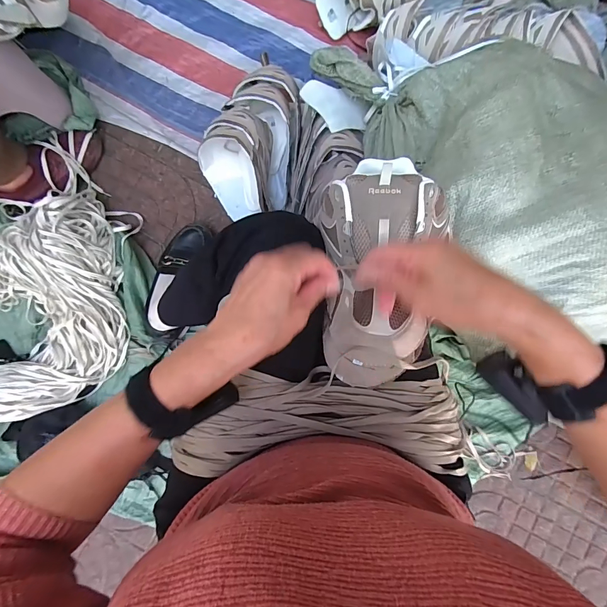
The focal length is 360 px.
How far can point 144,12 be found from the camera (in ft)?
2.63

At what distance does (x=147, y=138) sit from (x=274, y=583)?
86.2 cm

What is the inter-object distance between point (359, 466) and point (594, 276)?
1.284 ft

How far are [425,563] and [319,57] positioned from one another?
692 millimetres

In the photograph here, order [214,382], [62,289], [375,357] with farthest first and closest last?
[62,289] > [375,357] > [214,382]

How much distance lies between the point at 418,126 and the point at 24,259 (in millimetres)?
757

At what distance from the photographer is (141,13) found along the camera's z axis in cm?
80.2

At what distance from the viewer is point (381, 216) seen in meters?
0.38

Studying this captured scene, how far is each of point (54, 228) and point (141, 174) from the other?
0.732ft

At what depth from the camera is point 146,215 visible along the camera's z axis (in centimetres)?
79.7

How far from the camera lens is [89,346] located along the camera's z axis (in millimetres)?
738

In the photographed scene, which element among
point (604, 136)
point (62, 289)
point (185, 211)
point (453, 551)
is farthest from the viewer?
point (185, 211)

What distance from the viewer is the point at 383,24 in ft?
2.30

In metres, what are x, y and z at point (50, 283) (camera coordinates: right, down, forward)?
(-0.504, -0.041, 0.718)

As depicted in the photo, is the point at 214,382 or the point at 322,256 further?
the point at 322,256

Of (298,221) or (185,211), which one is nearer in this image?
(298,221)

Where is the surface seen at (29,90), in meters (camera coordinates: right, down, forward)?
(-0.514, -0.399, 0.678)

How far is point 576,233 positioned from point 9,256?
3.082 ft

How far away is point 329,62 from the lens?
1.985 ft

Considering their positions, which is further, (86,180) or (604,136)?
(86,180)

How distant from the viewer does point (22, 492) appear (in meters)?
0.24

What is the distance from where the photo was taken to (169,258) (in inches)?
29.09

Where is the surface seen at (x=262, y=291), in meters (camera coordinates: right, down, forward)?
(-0.032, -0.010, 0.280)
